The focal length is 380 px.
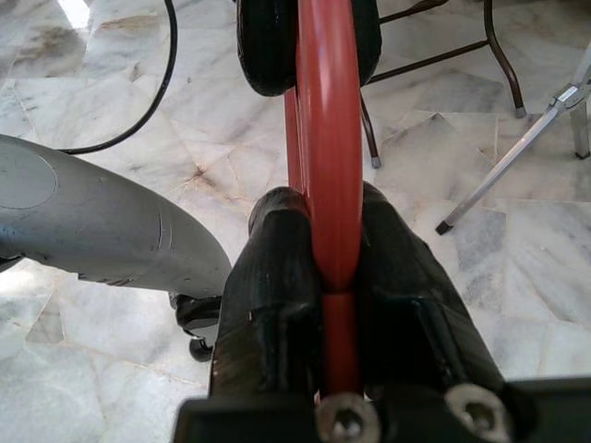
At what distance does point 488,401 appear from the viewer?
5.9 centimetres

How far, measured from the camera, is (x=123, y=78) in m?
1.414

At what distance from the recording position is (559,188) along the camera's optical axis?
0.953m

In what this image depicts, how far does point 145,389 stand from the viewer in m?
0.800

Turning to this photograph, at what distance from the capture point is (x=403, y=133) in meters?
1.107

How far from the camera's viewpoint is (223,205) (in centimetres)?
103.8

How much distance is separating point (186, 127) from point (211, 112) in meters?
0.099

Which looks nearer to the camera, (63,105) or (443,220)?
(443,220)

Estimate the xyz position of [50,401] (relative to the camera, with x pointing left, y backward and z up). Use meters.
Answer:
(0.538, -0.809, -0.408)

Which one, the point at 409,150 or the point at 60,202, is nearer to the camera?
the point at 60,202

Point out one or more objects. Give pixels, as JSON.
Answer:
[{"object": "red hanger", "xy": [331, 167]}]

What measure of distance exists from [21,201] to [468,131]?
43.85 inches

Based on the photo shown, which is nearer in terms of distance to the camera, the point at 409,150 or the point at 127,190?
the point at 127,190

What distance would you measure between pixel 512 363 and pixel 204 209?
81.4 centimetres

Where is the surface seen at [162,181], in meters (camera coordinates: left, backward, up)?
(0.400, -1.112, 0.104)

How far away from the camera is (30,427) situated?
31.01 inches

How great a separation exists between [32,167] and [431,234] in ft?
2.799

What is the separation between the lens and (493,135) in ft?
3.500
